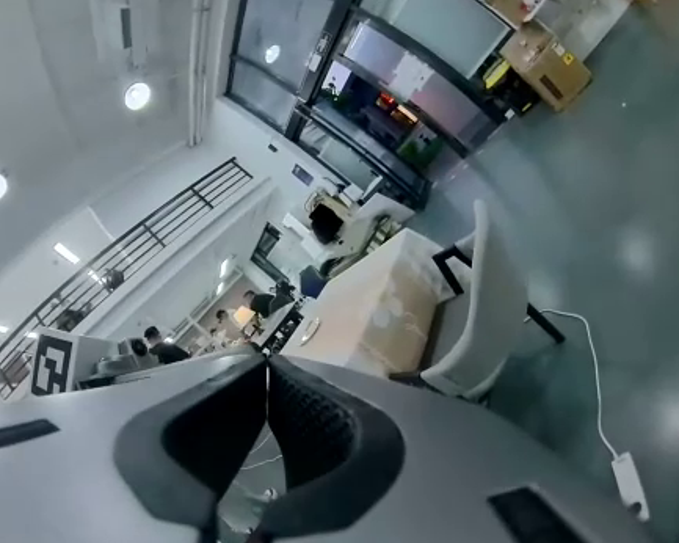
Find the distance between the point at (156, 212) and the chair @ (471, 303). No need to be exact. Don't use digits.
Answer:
Four hundred eighty-nine centimetres
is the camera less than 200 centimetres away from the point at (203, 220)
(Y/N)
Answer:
N
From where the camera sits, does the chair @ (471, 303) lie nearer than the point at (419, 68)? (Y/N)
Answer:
Y
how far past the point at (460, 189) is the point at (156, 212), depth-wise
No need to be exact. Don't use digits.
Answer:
Sixty-six centimetres
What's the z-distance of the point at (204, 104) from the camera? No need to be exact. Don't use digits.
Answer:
Three hundred seventy-three centimetres
